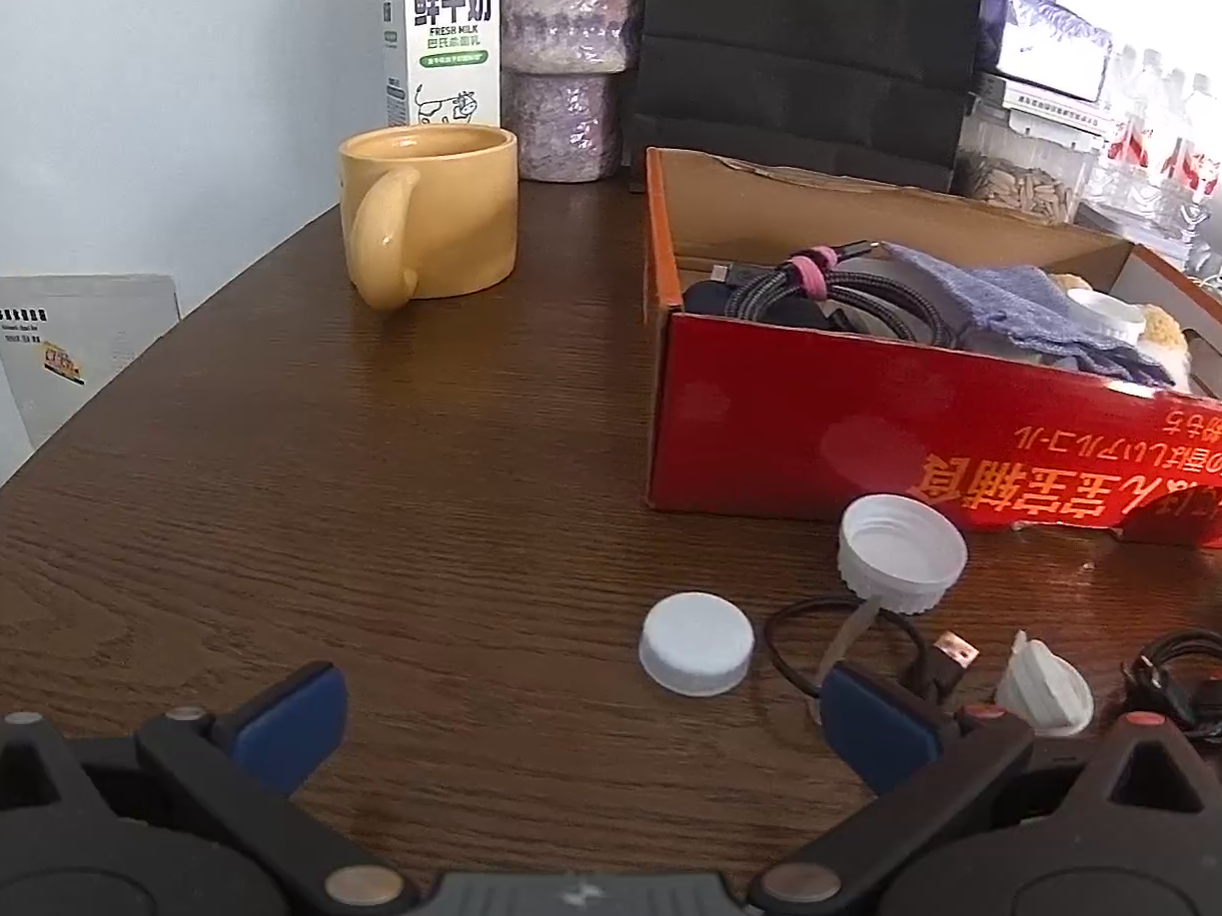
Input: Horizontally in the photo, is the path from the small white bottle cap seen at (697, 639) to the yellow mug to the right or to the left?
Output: left
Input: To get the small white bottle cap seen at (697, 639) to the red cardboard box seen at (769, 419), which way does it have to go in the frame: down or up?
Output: up
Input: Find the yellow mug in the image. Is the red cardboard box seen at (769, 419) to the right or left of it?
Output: right
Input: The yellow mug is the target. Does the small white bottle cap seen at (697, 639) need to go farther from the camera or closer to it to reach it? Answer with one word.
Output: farther
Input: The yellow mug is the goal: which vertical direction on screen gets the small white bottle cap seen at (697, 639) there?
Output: up
